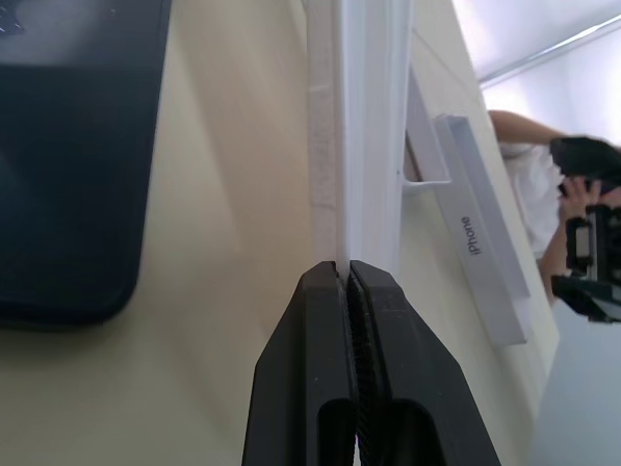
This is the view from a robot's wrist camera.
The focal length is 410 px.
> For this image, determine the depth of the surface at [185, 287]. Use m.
0.111 metres.
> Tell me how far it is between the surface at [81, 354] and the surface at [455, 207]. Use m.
0.292 metres.
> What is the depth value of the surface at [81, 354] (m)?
0.087 metres.
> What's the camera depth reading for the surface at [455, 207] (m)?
0.324 metres.
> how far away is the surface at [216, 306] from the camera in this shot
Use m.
0.118 metres.
